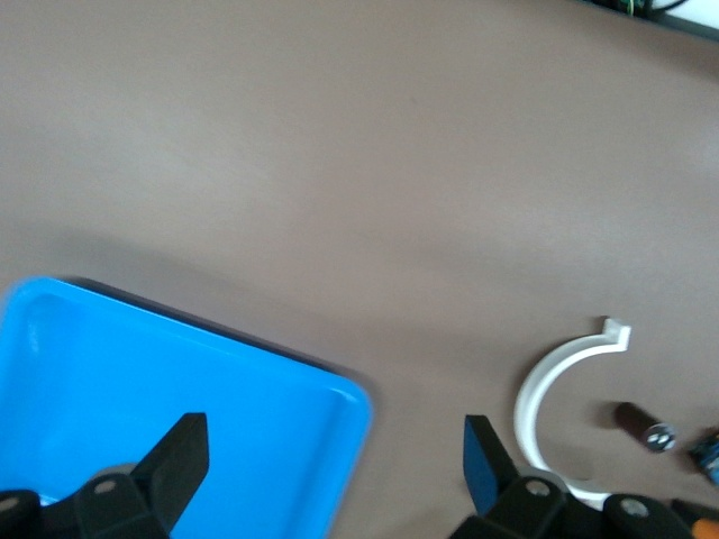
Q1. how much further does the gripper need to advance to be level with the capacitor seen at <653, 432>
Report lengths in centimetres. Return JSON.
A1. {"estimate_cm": 22.1}

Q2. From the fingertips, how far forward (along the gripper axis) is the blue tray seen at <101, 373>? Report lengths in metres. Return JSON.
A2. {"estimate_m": 0.240}

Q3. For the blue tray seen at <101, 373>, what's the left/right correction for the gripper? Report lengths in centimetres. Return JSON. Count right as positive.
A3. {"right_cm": -23.7}

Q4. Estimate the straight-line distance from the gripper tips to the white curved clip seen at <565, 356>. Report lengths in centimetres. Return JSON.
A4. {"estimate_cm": 31.3}

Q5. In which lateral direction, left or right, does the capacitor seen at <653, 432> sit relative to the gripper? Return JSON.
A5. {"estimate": "right"}

